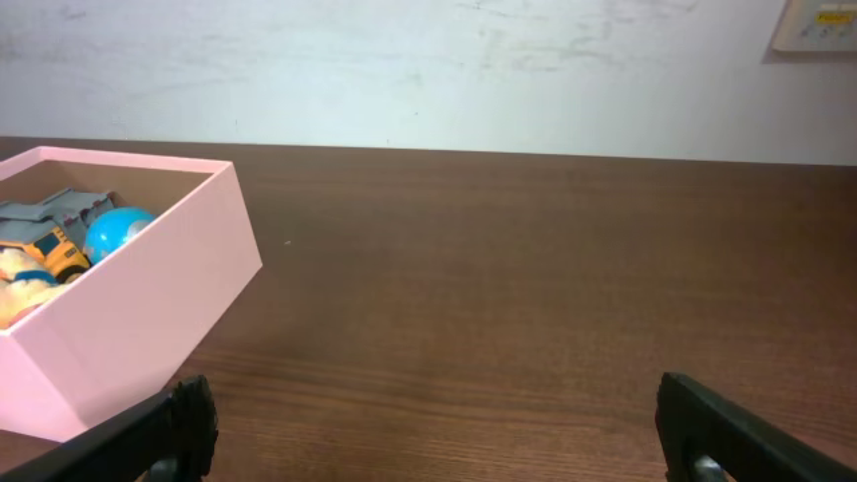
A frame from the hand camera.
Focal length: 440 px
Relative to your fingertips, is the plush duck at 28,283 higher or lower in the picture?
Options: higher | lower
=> higher
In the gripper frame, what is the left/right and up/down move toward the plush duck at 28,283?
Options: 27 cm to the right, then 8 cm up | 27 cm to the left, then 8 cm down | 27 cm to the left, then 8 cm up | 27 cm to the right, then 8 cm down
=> 27 cm to the left, then 8 cm down
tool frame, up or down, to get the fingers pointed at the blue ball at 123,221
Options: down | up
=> down
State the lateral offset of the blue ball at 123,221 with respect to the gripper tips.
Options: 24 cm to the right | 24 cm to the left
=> 24 cm to the left
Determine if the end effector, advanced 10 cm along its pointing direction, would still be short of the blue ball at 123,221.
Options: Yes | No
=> Yes
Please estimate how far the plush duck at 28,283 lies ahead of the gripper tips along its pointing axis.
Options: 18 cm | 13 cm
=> 18 cm
